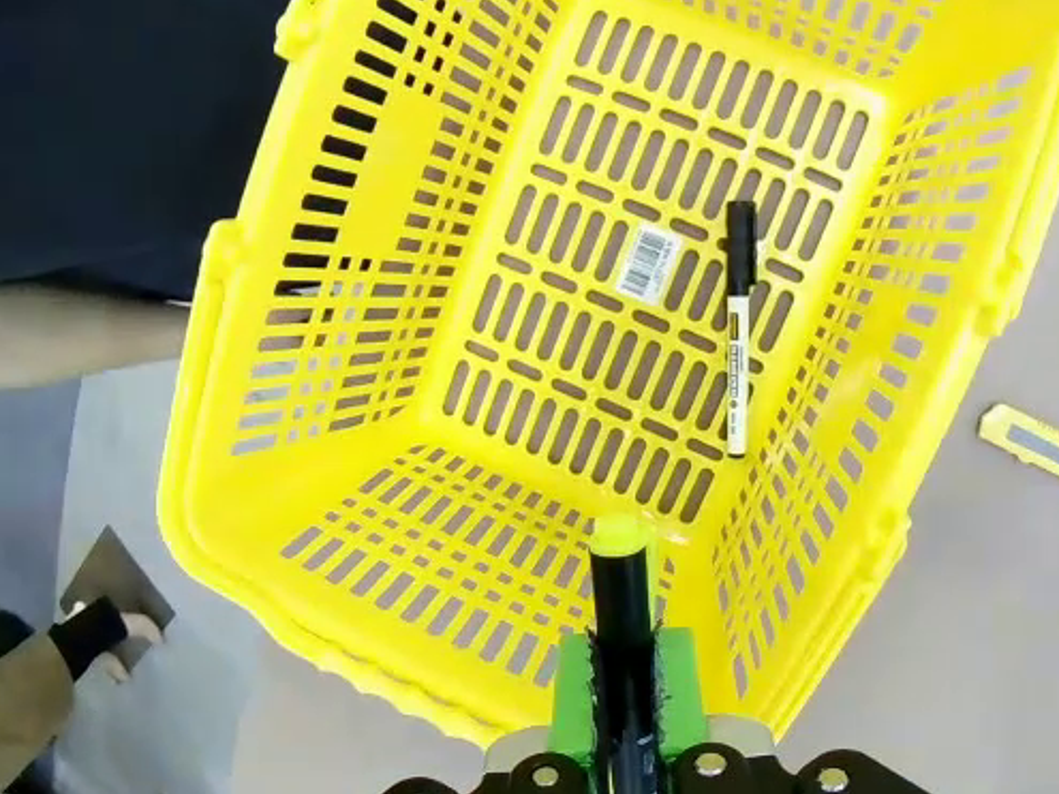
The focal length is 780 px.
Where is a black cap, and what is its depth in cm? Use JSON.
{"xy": [741, 215], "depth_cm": 38.0}
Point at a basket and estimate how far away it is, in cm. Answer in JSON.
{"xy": [456, 354], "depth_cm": 44.1}
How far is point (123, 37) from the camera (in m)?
0.31
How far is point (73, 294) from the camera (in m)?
0.46
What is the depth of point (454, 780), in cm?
52.0
